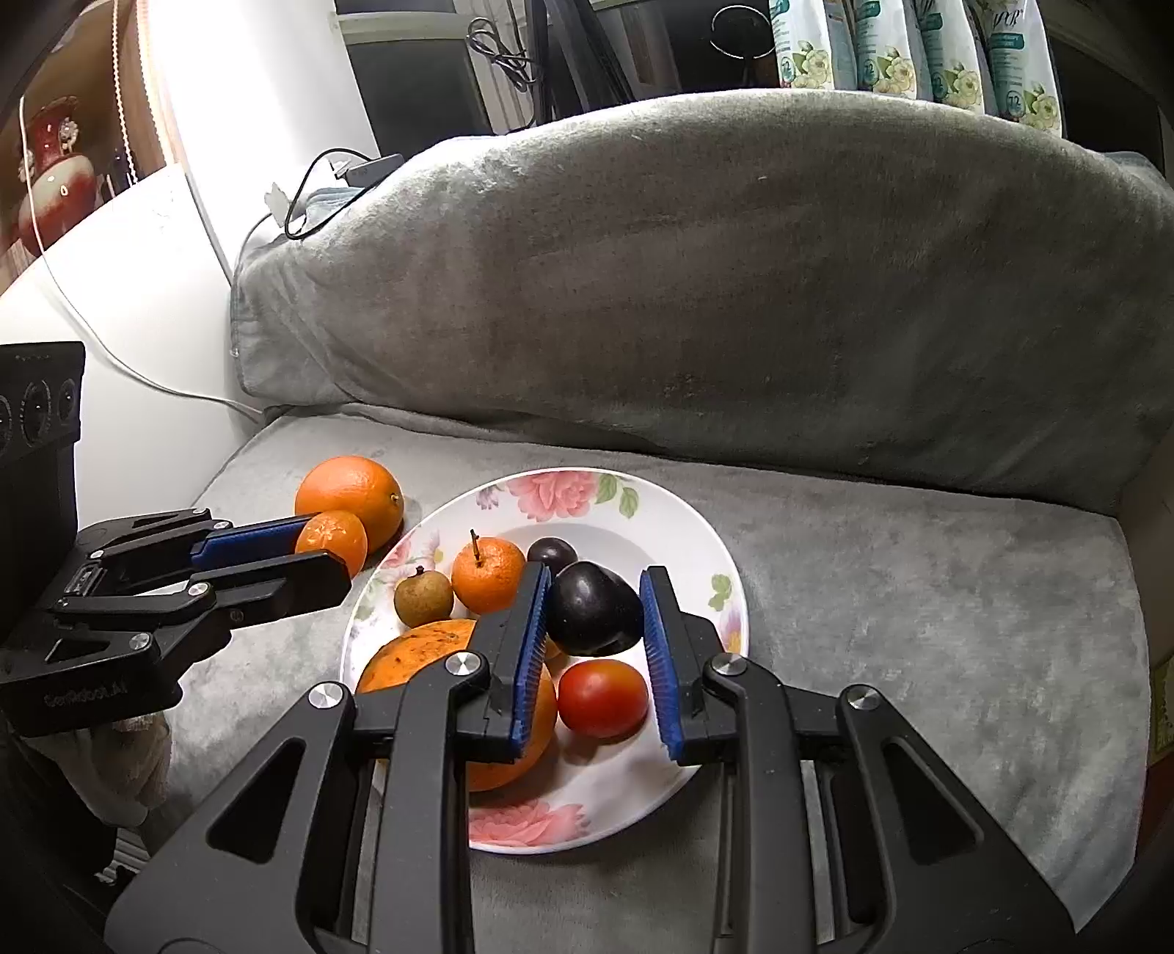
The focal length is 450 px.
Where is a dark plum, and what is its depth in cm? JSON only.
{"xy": [593, 607], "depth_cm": 10.6}
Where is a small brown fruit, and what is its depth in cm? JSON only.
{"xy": [424, 596], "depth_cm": 18.8}
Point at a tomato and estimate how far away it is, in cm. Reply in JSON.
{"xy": [604, 698], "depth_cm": 14.1}
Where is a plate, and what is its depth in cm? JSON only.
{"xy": [646, 778], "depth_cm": 12.1}
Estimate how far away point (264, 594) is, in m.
0.100
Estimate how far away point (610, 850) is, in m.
0.118
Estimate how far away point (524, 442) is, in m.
0.325
